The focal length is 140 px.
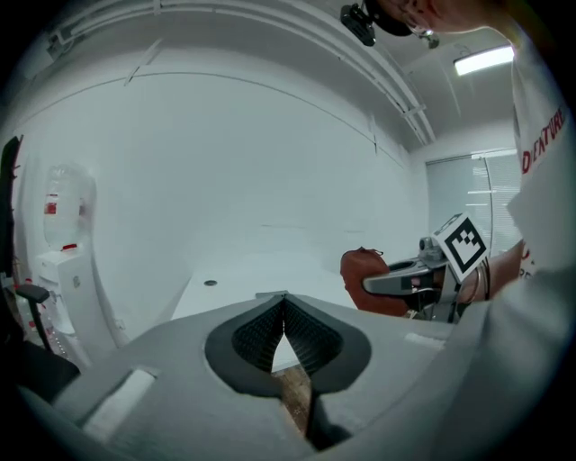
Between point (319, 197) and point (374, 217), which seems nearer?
point (319, 197)

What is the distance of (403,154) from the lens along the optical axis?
5.976 feet

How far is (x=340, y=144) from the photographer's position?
3.653ft

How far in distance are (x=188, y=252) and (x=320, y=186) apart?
3.271 ft

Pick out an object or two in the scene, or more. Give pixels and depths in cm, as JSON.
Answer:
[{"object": "cloth", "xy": [365, 275], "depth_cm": 19.7}]

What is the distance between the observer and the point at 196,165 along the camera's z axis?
0.659 meters

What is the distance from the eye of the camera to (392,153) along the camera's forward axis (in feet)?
5.250

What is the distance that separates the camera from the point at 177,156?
1.993 feet

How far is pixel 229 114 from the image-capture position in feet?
2.338

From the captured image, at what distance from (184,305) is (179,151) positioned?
0.808m

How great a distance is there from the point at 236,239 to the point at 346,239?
0.893m

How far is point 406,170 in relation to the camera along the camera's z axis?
5.959ft

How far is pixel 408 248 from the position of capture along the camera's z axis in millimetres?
1803

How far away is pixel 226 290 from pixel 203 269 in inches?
8.96

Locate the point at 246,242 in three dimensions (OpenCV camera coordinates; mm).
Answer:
(-243, 84, 790)

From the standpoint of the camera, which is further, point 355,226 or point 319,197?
point 355,226

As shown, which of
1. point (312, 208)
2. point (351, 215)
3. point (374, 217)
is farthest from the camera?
point (374, 217)

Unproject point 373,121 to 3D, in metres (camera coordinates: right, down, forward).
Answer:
(1.190, -1.487, 1.394)
